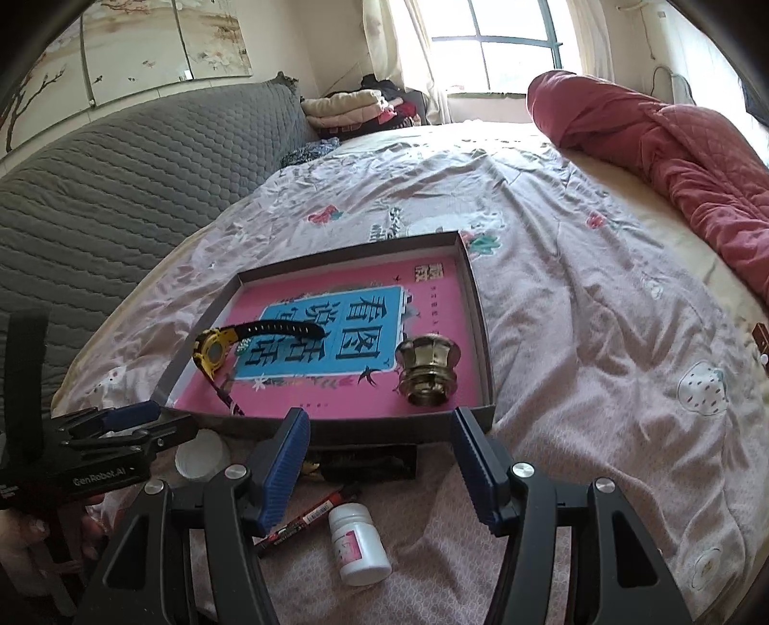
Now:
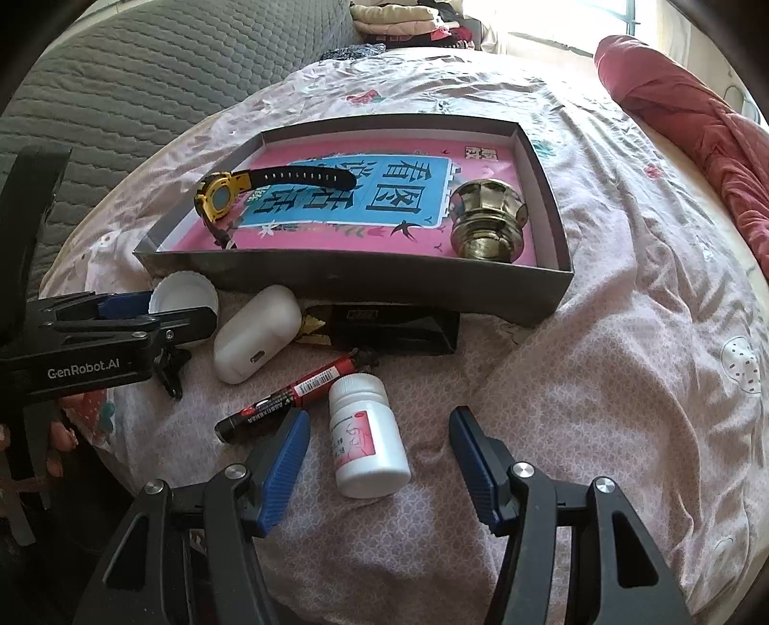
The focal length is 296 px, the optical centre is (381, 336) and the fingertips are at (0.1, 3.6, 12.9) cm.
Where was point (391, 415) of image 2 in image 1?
[373, 529]
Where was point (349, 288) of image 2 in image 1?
[330, 439]
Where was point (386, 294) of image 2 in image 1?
[359, 440]
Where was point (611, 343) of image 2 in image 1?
[544, 441]
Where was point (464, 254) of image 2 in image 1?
[411, 400]
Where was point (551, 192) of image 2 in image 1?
[482, 316]
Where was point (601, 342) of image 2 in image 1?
[534, 443]
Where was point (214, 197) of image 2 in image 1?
[209, 353]
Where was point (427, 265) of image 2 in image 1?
[383, 422]
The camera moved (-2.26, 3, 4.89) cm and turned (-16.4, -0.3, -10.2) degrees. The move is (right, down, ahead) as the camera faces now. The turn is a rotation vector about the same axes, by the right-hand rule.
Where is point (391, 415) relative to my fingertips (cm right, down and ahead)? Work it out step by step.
In image 1: (373, 529)
Lens distortion: too large to triangulate
Estimated depth: about 10.8 cm
Right of the camera = (x - centre x) * depth / focal length = (391 - 381) * 10.8 / 296 = 0.4 cm
Down from the camera = (y - centre y) * depth / focal length = (415 - 336) * 10.8 / 296 = 2.9 cm
Offset = (right, down, depth) - fingertips = (0.4, 2.9, 10.8) - (0.1, 3.6, 12.9) = (0.3, -0.7, -2.1) cm
Is that point where the fingertips would close? maybe
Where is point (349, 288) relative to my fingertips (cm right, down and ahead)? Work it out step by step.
In image 1: (330, 439)
Lens distortion: too large to triangulate
Estimated depth: about 14.4 cm
Right of the camera = (x - centre x) * depth / focal length = (349 - 381) * 14.4 / 296 = -1.6 cm
Down from the camera = (y - centre y) * depth / focal length = (288 - 336) * 14.4 / 296 = -2.3 cm
Offset = (right, down, depth) - fingertips = (-1.6, -2.3, 14.4) - (0.1, 3.6, 12.9) = (-1.7, -5.9, 1.5) cm
Is that point where the fingertips would close? no
